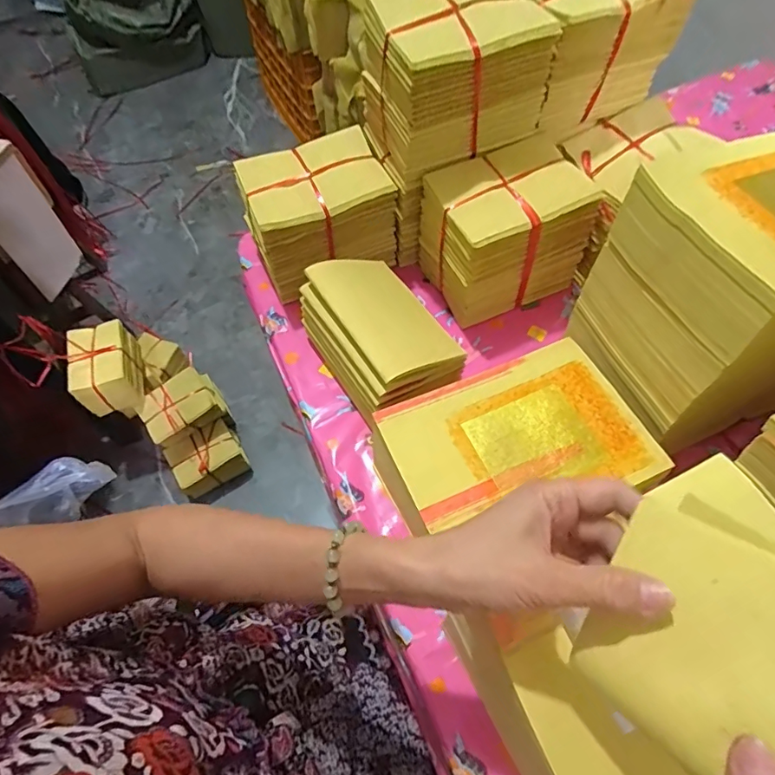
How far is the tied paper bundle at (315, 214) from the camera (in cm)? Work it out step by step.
Edges: (252, 236), (395, 184)
Real span ≈ 18.7 cm
Apparent span = √((395 - 252)² + (236 - 184)²) = 152 px
Focal length ≈ 490 px
Depth = focal length × real span / apparent span = 490 × 18.7 / 152 = 60.3 cm
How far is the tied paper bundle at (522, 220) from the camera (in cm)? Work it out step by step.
Edges: (418, 262), (602, 192)
Real span ≈ 23.5 cm
Apparent span = √((602 - 418)² + (262 - 192)²) = 197 px
Depth = focal length × real span / apparent span = 490 × 23.5 / 197 = 58.5 cm
